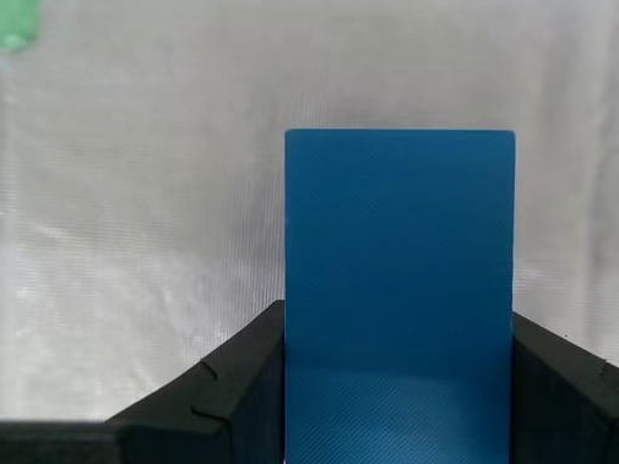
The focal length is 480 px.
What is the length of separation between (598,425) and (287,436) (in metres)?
0.051

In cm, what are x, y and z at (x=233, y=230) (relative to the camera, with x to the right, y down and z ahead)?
(-2.1, 0.0, 13.7)

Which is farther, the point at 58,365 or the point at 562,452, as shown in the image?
the point at 58,365

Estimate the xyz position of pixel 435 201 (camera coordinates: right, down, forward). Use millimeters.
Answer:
(22, -5, 83)

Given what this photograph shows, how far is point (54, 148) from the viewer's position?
140 millimetres

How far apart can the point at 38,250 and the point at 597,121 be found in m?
0.162

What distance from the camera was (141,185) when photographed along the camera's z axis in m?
0.138

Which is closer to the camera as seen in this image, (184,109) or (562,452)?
(562,452)

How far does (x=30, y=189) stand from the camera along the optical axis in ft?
0.462

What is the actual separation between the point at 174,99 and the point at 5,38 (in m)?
0.050

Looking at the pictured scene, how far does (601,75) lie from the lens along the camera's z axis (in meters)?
0.130

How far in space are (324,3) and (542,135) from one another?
0.071 metres

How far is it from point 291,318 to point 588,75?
0.109m

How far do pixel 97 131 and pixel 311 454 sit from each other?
10.5 centimetres

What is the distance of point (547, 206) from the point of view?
0.131 meters

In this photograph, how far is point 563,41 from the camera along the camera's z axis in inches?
5.12

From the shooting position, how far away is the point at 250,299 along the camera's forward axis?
0.450 feet

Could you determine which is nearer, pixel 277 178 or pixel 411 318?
pixel 411 318

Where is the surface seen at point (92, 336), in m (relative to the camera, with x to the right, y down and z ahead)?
(-0.062, 0.030, 0.140)

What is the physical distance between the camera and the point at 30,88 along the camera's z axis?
0.460 ft

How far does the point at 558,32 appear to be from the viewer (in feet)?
0.427
